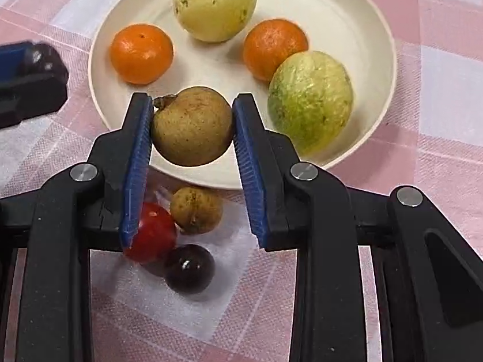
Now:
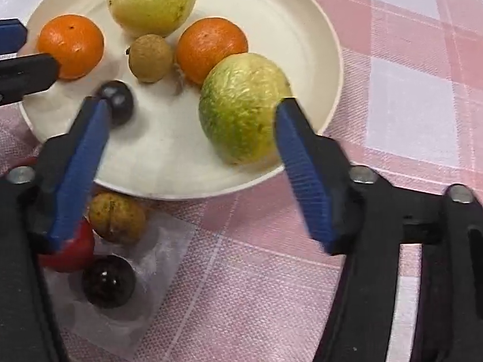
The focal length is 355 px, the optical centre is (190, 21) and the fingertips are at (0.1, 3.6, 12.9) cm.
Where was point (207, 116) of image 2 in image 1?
[276, 110]
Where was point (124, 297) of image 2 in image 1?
[204, 282]
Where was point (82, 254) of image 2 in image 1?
[163, 245]
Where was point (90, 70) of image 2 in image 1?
[161, 74]
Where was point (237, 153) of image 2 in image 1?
[304, 142]
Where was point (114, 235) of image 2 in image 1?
[195, 225]
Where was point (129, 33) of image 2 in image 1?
[197, 37]
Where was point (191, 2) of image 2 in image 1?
[252, 4]
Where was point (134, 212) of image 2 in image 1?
[213, 202]
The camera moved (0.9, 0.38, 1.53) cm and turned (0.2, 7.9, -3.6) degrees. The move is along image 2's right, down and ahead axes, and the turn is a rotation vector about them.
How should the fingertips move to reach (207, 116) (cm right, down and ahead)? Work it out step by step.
In image 1: (276, 110)
Lens distortion: too large to triangulate
Depth by eye ≈ 16.1 cm
Right of the camera = (x − centre x) × depth ÷ focal length = (207 − 190) × 16.1 ÷ 355 = 0.8 cm
Down from the camera = (y − centre y) × depth ÷ focal length = (116 − 21) × 16.1 ÷ 355 = 4.3 cm
Offset = (right, down, depth) − fingertips = (0.8, 4.3, 16.1) − (0.1, 3.6, 12.9) = (0.7, 0.7, 3.2) cm
Between the fingers? no
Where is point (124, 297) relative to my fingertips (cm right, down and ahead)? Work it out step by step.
In image 1: (204, 282)
Lens distortion: too large to triangulate
Depth by eye ≈ 11.2 cm
Right of the camera ≈ -2.7 cm
Down from the camera ≈ 11.5 cm
Offset = (right, down, depth) − fingertips = (-2.7, 11.5, 11.2) − (0.1, 3.6, 12.9) = (-2.8, 7.9, -1.7) cm
Between the fingers? no
